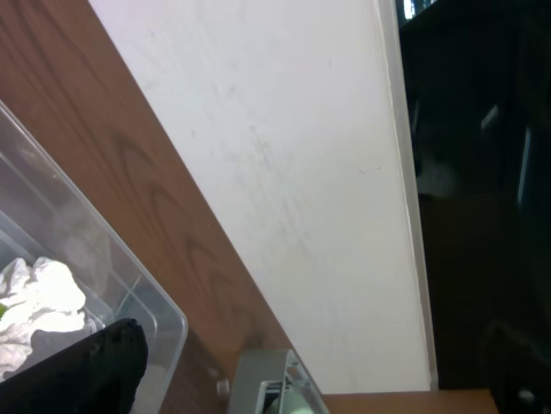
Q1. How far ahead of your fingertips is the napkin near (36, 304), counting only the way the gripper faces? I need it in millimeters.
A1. 182 mm

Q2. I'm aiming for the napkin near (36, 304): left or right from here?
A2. Left

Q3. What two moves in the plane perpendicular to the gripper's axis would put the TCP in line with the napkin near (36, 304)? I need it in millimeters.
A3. Left by 242 mm / down by 145 mm

